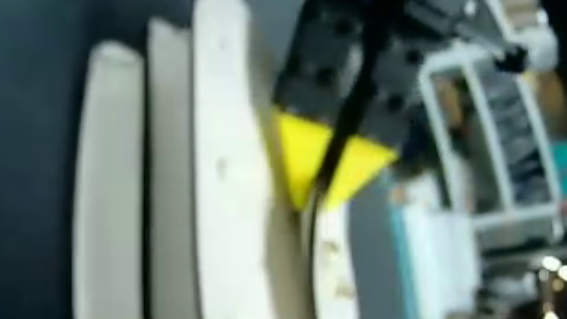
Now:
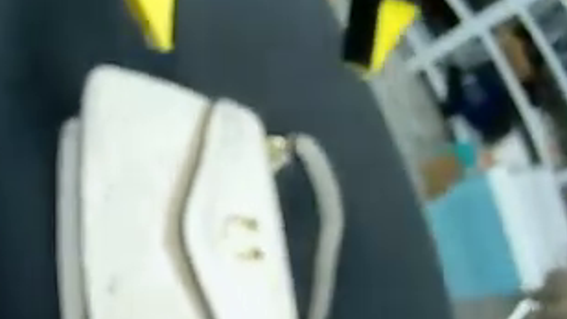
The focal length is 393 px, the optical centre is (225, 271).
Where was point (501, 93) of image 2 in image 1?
[425, 134]
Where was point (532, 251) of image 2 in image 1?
[438, 290]
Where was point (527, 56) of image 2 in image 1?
[460, 105]
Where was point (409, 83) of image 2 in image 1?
hidden
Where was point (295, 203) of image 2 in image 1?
hidden
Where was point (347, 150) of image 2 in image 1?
hidden
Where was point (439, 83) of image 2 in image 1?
hidden
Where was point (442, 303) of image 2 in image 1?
out of view
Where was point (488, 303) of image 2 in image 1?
out of view
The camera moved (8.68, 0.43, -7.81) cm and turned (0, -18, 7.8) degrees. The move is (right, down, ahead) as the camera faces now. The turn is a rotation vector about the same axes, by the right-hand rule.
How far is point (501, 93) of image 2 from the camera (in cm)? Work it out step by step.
Match in image 1: (425, 134)
Lens distortion: too large to triangulate
Depth by eye: about 194.7 cm
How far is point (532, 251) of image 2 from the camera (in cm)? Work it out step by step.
Match in image 1: (438, 290)
Lens distortion: too large to triangulate
Depth by eye: about 119.1 cm
